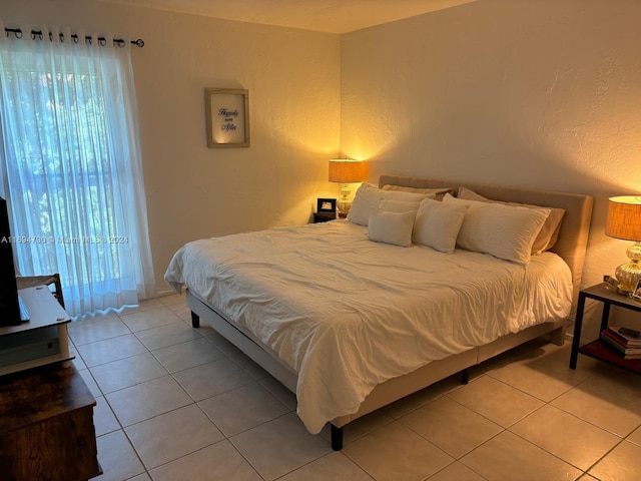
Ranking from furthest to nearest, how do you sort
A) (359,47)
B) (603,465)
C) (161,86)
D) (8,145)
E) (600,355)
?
(359,47), (161,86), (8,145), (600,355), (603,465)

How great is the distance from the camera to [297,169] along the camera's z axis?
4.97 metres

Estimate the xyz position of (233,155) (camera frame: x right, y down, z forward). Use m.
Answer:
(-0.84, -0.82, 4.51)

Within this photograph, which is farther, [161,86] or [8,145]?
[161,86]

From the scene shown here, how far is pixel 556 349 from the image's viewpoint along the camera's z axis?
3.28 m

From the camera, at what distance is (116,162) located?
3.82 meters

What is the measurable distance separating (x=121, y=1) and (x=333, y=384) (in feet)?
11.1

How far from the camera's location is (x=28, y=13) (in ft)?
11.0

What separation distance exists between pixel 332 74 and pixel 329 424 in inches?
147

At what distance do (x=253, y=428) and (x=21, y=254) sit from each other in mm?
2365

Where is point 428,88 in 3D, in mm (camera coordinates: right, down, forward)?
(946, -1333, 4105)

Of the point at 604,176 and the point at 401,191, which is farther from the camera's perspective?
the point at 401,191

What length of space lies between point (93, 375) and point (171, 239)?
5.23ft

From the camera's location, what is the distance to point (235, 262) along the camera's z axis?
2998 millimetres

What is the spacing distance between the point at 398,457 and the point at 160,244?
9.52 ft

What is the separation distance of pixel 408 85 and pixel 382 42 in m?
0.55

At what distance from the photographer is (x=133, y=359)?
3154 millimetres

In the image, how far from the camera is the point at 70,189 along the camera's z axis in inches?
143

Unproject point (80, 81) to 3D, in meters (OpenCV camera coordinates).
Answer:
(-1.83, -1.21, 3.57)

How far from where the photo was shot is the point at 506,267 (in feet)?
9.61

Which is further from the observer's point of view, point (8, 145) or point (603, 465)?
point (8, 145)

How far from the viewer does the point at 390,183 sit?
14.6 ft

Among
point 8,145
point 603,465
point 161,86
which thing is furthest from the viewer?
point 161,86
